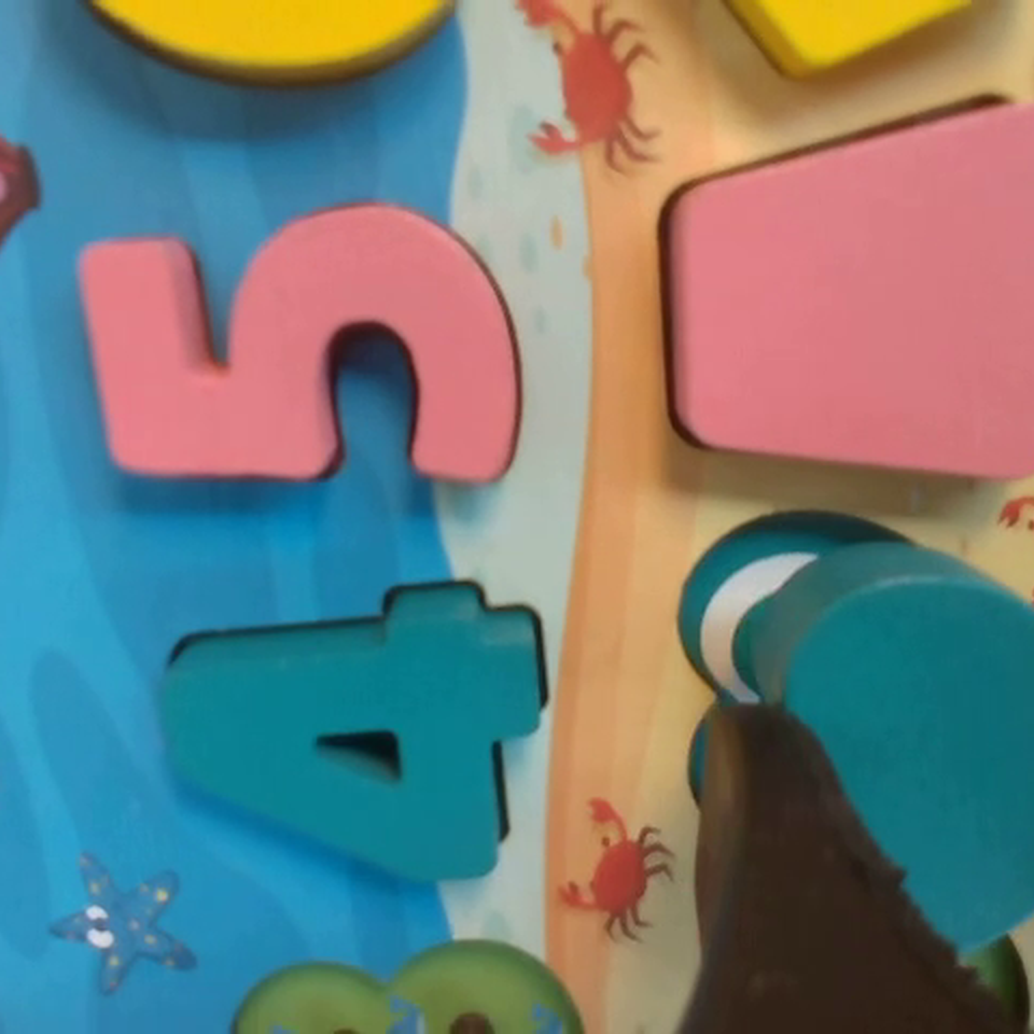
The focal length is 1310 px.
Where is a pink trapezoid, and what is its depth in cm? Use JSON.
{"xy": [867, 294], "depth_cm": 11.6}
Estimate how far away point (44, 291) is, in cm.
12.2
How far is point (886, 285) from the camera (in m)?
0.115
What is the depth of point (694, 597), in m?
0.129
